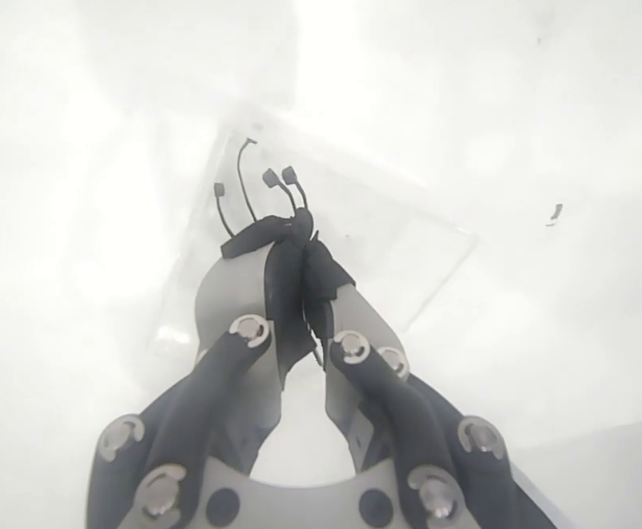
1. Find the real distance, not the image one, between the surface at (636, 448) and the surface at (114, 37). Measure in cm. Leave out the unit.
252.9
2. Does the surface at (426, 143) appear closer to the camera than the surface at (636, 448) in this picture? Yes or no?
Yes
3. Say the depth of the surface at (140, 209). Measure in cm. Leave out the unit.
14.6
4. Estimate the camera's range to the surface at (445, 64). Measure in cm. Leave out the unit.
13.3
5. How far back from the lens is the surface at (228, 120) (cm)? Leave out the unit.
13.3
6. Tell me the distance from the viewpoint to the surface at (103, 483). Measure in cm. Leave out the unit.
6.7
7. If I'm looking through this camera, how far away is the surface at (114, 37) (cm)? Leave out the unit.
11.4
